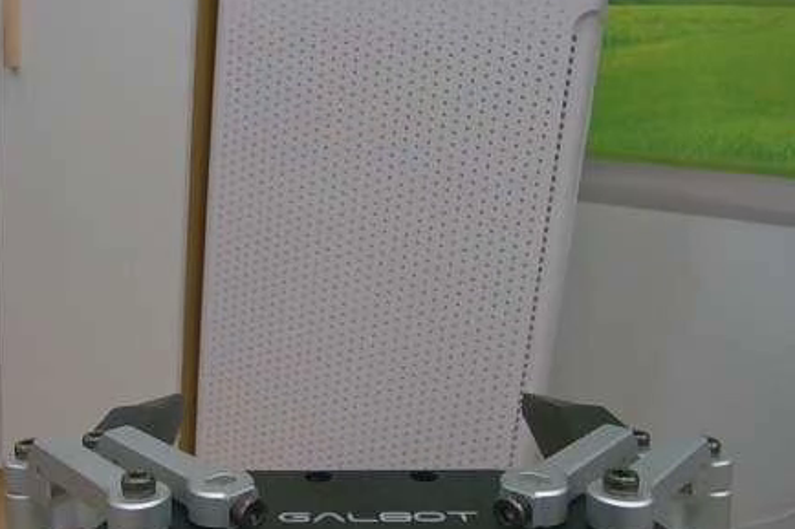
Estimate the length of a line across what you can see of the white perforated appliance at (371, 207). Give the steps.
Actual size ≈ 54.9 cm
Edges: (209, 201), (571, 216)
Size in the image = sqrt((571 - 209)^2 + (216 - 201)^2) = 362 px
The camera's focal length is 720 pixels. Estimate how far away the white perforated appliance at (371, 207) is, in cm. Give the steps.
Depth = focal length * actual size / size in the image = 720 * 54.9 / 362 = 109.2 cm
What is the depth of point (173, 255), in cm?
119.0
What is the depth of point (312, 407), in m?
1.15
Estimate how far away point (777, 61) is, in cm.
124.1
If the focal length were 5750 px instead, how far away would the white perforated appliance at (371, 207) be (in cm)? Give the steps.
Depth = focal length * actual size / size in the image = 5750 * 54.9 / 362 = 872.0 cm
